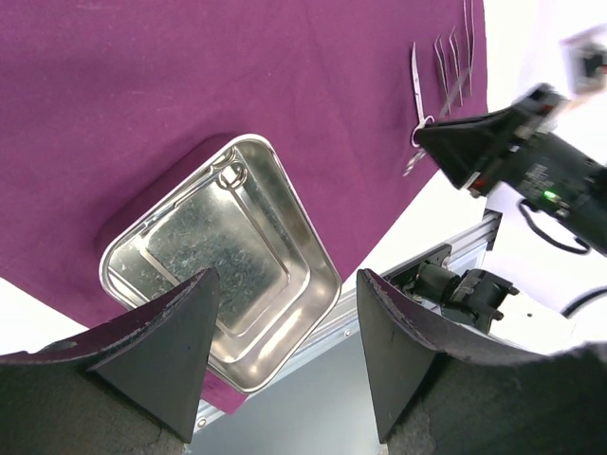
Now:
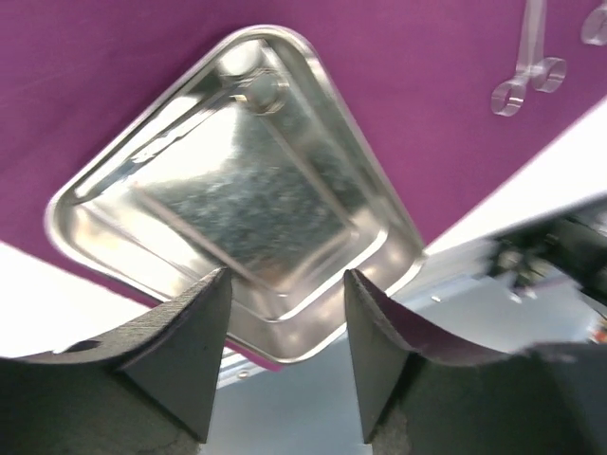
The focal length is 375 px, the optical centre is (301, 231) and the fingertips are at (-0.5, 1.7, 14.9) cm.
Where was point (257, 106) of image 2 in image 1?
[226, 184]
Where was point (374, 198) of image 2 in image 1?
[302, 249]
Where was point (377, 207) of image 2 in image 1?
[304, 255]
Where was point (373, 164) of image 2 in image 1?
[308, 220]
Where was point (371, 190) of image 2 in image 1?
[300, 242]
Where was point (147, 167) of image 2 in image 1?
[151, 227]
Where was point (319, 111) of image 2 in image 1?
[267, 186]
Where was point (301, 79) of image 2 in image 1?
[259, 166]
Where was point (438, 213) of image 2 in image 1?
[344, 260]
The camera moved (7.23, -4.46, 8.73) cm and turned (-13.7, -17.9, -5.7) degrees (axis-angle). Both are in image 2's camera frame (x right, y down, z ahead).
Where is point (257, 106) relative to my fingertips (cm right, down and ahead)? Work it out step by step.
Match in image 1: (226, 184)
Lens distortion: small
Corrected for the turn = (226, 184) rotated by (13.7, 17.9, 5.7) degrees = (354, 87)
Parallax in x = 354 - 257 = 97 px
Pixels from centre = 354 - 301 = 53 px
Depth = (focal length · move right - pixels from centre · move ahead) / parallax = (375 · 7.23 - 53 · 8.73) / 97 = (2711.25 - 462.69) / 97 = 2248.56 / 97 = 23.2 cm
Right of the camera = (x - centre x) · depth / focal length = (257 - 301) · 23.2 / 375 = -2.7 cm
Down from the camera = (y - centre y) · depth / focal length = (106 - 231) · 23.2 / 375 = -7.7 cm
Offset = (right, down, depth) - fingertips = (-2.7, -7.7, 23.2) - (-0.5, 1.7, 14.9) = (-2.2, -9.4, 8.3) cm
If I closed now, would that point be between the fingertips? no
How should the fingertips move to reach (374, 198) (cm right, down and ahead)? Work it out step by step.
Match in image 1: (302, 249)
Lens distortion: small
Corrected for the turn = (302, 249) rotated by (13.7, 17.9, 5.7) degrees = (427, 163)
Parallax in x = 427 - 374 = 53 px
Pixels from centre = 427 - 301 = 126 px
Depth = (focal length · move right - pixels from centre · move ahead) / parallax = (375 · 7.23 - 126 · 8.73) / 53 = (2711.25 - 1099.98) / 53 = 1611.27 / 53 = 30.4 cm
Right of the camera = (x - centre x) · depth / focal length = (374 - 301) · 30.4 / 375 = 5.9 cm
Down from the camera = (y - centre y) · depth / focal length = (198 - 231) · 30.4 / 375 = -2.7 cm
Offset = (right, down, depth) - fingertips = (5.9, -2.7, 30.4) - (-0.5, 1.7, 14.9) = (6.4, -4.4, 15.5) cm
If I closed now, would that point be between the fingertips? no
